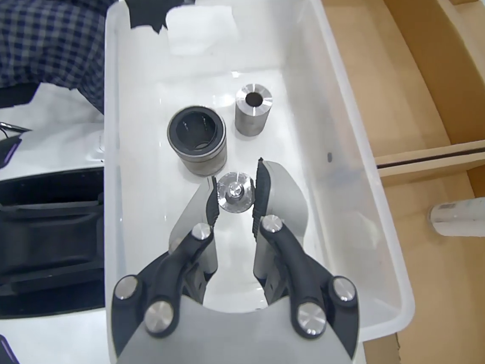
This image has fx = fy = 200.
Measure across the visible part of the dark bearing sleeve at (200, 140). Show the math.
Real size ≈ 4.9 cm
Edges: (169, 143), (226, 139)
Size in pixels = √((226 - 169)² + (143 - 139)²) = 57 px
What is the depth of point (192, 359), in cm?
4.9
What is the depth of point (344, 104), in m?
0.161
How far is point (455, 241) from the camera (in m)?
0.228
